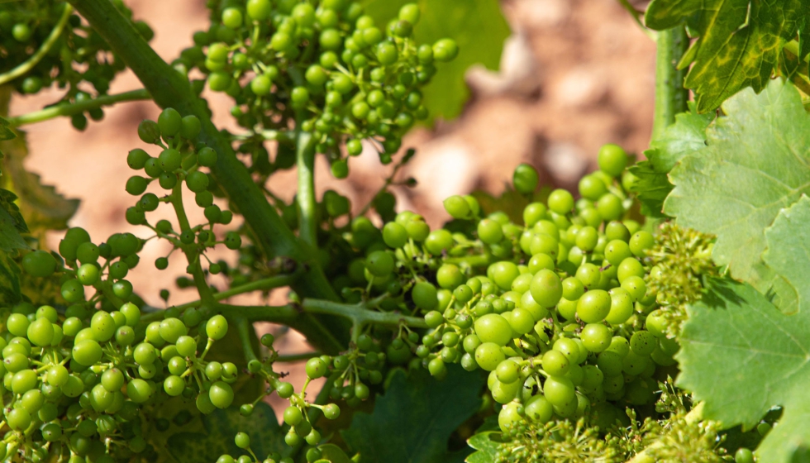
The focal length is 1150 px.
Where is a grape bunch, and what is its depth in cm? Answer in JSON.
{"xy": [530, 298], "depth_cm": 35.1}
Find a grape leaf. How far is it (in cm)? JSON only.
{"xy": [667, 159], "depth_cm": 37.0}
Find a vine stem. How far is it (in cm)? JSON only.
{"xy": [323, 307], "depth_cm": 39.2}
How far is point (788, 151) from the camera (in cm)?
33.8
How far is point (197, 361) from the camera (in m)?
0.345
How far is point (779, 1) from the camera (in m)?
0.360
